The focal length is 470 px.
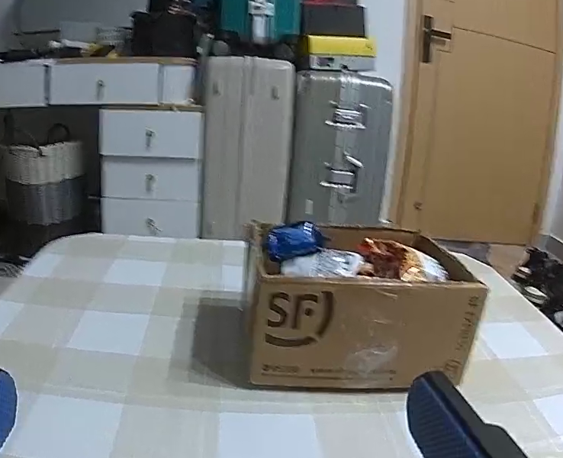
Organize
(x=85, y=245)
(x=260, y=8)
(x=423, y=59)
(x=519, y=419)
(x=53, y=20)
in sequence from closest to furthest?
(x=519, y=419)
(x=85, y=245)
(x=260, y=8)
(x=53, y=20)
(x=423, y=59)

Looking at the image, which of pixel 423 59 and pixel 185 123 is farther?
pixel 423 59

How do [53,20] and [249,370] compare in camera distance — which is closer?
[249,370]

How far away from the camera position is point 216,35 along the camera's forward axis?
1764 mm

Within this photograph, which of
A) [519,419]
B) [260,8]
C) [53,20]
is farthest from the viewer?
[53,20]

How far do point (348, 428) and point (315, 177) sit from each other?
5.041 ft

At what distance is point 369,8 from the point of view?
2227 millimetres

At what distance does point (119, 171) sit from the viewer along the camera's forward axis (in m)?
1.849

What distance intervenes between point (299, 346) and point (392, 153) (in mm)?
2299

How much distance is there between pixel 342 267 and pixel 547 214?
2.986 meters

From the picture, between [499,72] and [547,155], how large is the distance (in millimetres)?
677

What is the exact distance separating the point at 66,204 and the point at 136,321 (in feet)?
5.236

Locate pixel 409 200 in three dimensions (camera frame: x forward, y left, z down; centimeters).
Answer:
(272.0, -76.5, -16.9)

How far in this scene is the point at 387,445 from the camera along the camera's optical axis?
37.4cm

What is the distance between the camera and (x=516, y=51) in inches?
95.12

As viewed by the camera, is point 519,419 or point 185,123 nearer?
point 519,419

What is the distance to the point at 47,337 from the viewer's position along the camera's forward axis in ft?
1.553

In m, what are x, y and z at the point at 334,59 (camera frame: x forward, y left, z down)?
(1.865, -0.236, -0.702)

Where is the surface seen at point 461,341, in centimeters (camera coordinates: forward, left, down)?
(43.9, -18.4, 11.1)

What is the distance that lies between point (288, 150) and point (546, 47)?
1925 mm

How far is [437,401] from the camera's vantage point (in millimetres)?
103

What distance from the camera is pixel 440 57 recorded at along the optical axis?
239.8cm

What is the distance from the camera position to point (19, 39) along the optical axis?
2.056 metres
